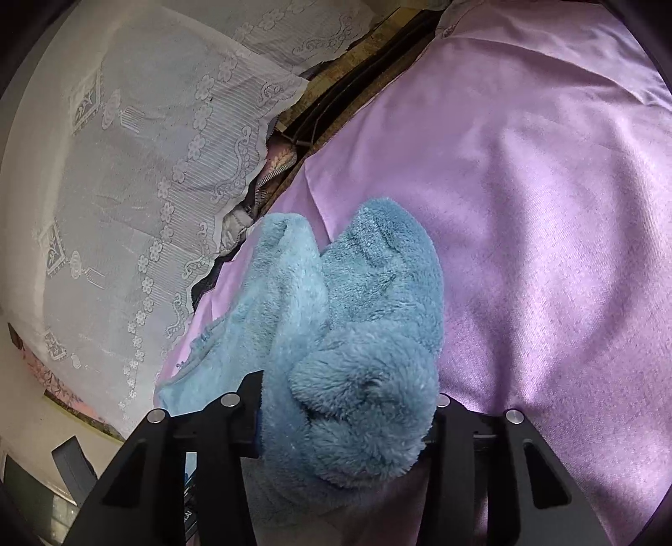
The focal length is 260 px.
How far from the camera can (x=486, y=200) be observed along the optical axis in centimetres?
10.8

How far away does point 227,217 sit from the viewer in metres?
0.511

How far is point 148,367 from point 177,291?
355mm

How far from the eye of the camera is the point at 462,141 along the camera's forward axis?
0.136 metres

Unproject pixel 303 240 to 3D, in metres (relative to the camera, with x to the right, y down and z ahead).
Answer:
(-0.021, -0.027, 0.151)

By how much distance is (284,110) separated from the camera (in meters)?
0.360

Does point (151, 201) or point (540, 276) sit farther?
point (151, 201)

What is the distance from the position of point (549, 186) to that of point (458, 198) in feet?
0.172

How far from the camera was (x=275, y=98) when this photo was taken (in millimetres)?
344

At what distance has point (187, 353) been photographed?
438mm

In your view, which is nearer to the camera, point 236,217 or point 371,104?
point 371,104

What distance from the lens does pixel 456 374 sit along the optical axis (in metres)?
0.084

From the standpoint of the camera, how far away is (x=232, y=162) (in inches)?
16.68

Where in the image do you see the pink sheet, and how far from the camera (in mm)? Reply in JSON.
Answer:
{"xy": [546, 210], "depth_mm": 79}

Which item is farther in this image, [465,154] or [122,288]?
[122,288]

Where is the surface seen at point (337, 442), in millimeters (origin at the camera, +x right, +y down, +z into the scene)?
(0, 46, 64)

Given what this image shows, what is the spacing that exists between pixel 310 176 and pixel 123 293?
0.649m

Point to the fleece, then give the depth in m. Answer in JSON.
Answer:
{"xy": [357, 378], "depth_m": 0.068}

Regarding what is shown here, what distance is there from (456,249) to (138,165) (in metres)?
0.614
